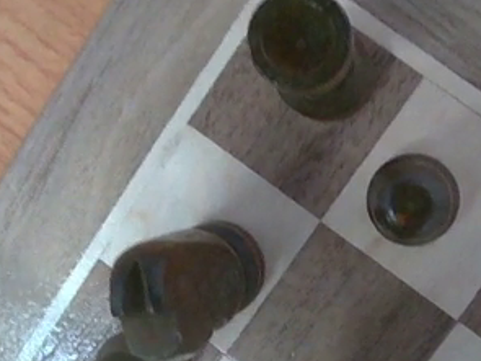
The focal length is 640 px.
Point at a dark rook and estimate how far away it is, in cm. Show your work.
Pixel: (299, 48)
Endpoints: (274, 85), (348, 21)
Size in the image = √((348 - 274)² + (85 - 21)²) = 98 px
Actual size ≈ 1.2 cm
Depth = focal length × actual size / size in the image = 640 × 1.2 / 98 = 7.8 cm
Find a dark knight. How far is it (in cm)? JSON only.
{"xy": [181, 288], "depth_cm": 8.4}
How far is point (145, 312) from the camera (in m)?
0.080
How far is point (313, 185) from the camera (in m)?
0.113
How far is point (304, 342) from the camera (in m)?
0.116
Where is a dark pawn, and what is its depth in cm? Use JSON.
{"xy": [411, 196], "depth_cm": 8.5}
